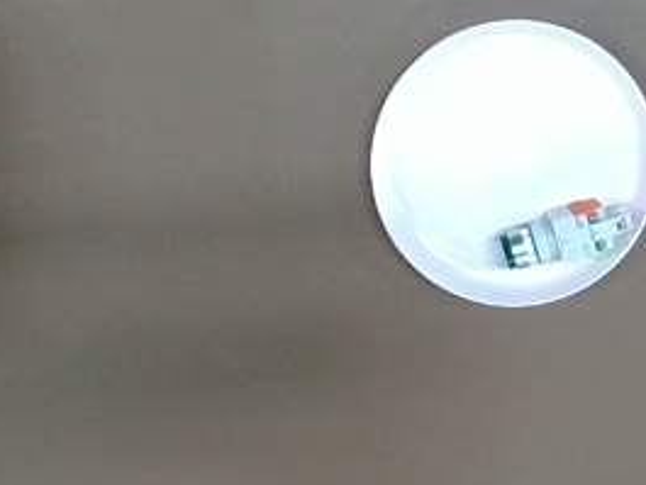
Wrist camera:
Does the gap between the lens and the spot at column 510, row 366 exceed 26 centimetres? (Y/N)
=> Y
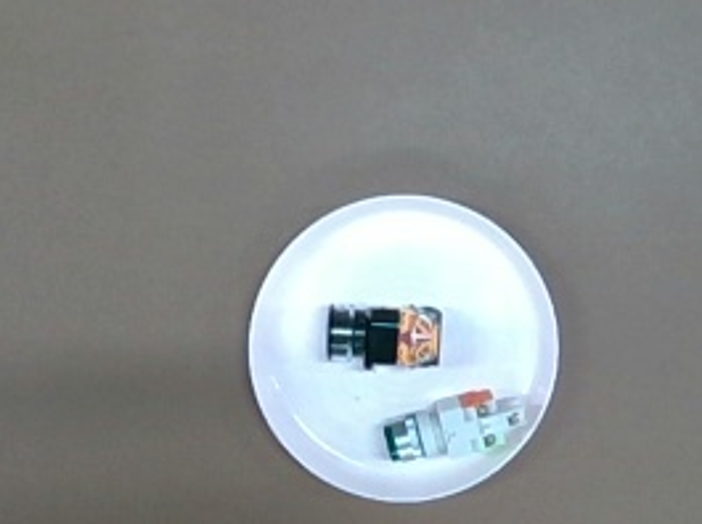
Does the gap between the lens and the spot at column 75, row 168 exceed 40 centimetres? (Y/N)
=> Y
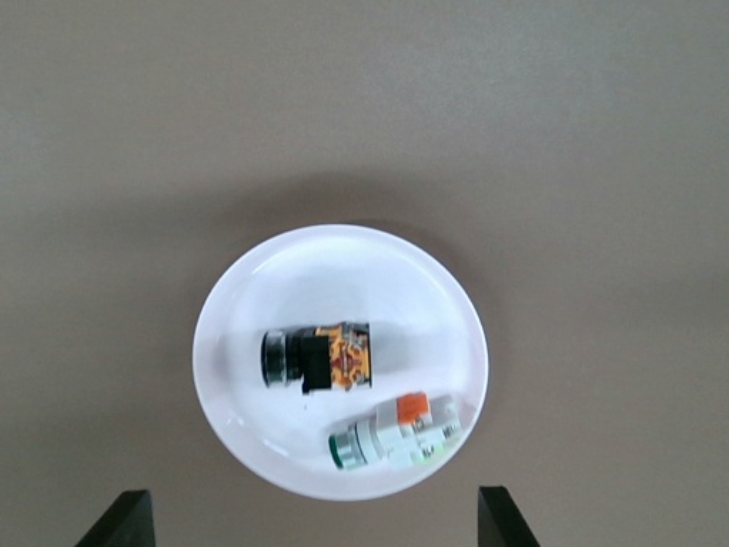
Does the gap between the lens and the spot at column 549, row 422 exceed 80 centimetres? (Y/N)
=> N
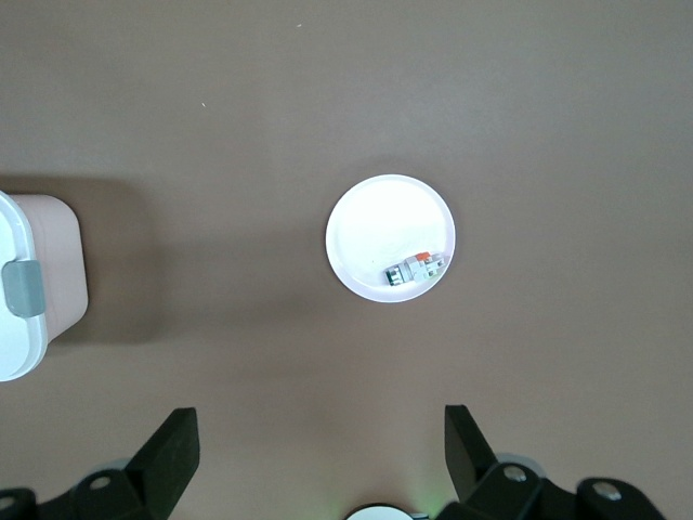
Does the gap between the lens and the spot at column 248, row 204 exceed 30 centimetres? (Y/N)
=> Y
